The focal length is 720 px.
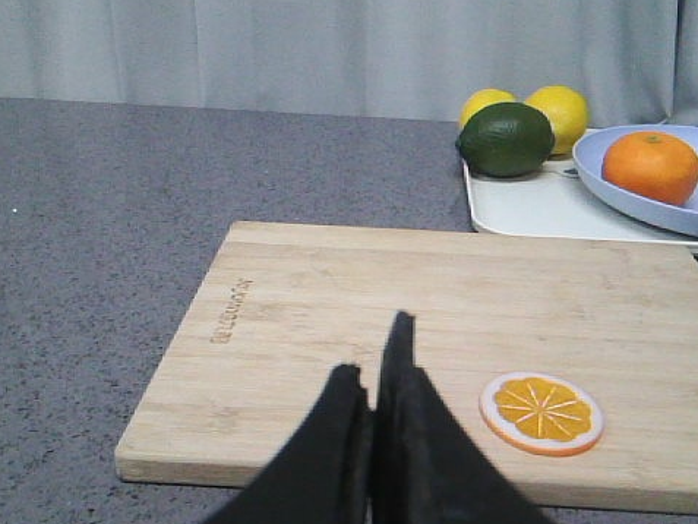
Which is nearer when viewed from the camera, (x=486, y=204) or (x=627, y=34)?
(x=486, y=204)

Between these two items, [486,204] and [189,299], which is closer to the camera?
[189,299]

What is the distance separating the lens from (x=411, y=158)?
2.296ft

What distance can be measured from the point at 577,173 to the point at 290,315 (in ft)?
1.20

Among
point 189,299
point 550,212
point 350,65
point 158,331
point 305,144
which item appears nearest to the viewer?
point 158,331

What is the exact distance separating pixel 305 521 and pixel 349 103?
30.21 inches

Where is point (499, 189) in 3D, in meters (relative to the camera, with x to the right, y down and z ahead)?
(0.134, -0.064, 0.632)

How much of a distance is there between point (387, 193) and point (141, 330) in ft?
0.86

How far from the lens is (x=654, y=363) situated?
38.3 centimetres

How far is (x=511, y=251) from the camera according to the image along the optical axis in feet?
1.63

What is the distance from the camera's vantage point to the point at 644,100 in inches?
30.73

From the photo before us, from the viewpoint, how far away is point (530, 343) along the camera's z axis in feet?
1.31

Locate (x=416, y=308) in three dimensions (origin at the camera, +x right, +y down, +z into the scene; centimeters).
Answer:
(4.0, 2.8, 42.9)

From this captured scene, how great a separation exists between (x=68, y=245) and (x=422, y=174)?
0.31 metres

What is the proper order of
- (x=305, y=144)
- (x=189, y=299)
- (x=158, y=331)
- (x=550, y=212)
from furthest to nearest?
(x=305, y=144)
(x=550, y=212)
(x=189, y=299)
(x=158, y=331)

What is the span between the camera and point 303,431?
9.7cm

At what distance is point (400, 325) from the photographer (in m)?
0.13

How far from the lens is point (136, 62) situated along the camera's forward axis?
2.653ft

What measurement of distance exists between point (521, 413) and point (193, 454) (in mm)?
152

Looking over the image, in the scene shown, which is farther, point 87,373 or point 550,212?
point 550,212

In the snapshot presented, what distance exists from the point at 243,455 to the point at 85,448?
81 mm

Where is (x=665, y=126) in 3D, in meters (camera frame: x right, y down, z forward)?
(0.317, -0.136, 0.708)

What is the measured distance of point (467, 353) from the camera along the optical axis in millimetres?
390
